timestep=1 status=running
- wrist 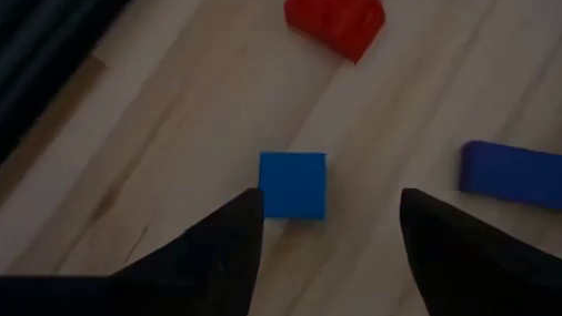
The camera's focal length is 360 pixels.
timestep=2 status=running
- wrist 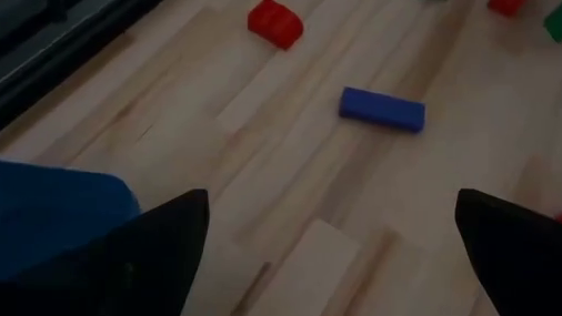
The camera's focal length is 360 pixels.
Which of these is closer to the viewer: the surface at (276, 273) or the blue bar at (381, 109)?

surface at (276, 273)

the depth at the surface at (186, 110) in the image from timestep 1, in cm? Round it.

20

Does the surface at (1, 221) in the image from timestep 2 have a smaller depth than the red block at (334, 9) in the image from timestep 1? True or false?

false

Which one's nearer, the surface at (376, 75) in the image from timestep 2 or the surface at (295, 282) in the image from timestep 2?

surface at (295, 282) in the image from timestep 2

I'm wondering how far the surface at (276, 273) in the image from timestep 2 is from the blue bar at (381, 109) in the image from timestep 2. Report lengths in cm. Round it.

16

